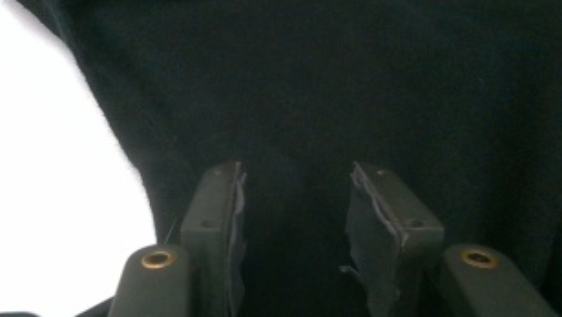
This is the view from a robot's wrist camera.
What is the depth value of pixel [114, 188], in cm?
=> ~15.1 centimetres
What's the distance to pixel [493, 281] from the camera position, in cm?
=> ~6.4 centimetres
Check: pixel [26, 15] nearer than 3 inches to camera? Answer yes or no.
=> no
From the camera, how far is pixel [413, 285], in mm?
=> ~77 millimetres
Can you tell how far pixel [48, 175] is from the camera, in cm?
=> ~15.1 centimetres
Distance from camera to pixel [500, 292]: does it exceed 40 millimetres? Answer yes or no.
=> yes
